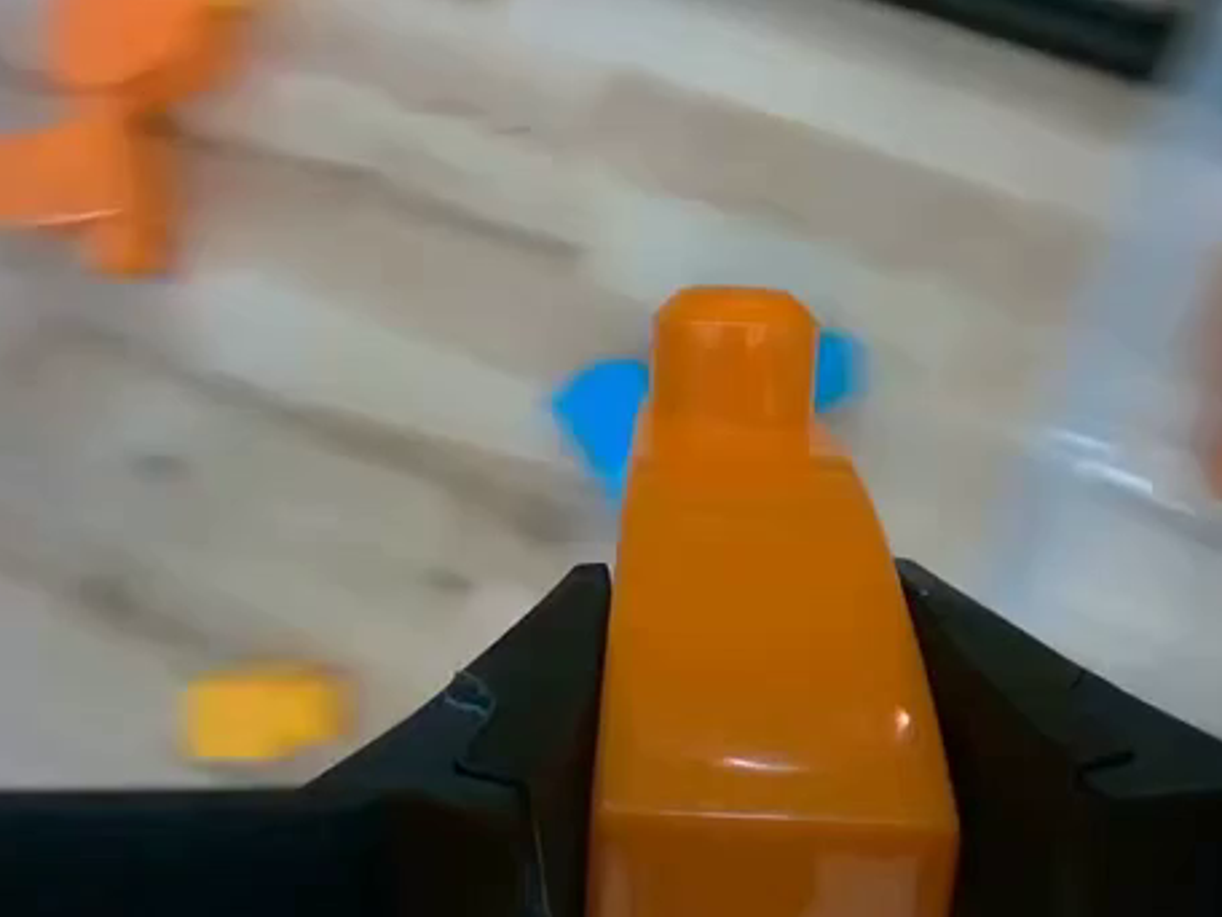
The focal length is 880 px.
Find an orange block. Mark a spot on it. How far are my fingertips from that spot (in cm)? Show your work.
Where the fingertips would meet: at (761, 609), depth ≈ 10.9 cm
Orange block: at (757, 628), depth ≈ 8.5 cm
Forward = object depth - fingertip depth = 8.5 - 10.9 = -2.4 cm
Right of the fingertips ≈ -0.3 cm
Down from the fingertips ≈ -0.2 cm
Straight-line distance = √(forward² + right² + down²) = √((-2.4)² + (-0.3)² + (-0.2)²) = 2.4 cm
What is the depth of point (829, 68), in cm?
34.0
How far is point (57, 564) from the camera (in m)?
0.394
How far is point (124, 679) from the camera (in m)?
0.393
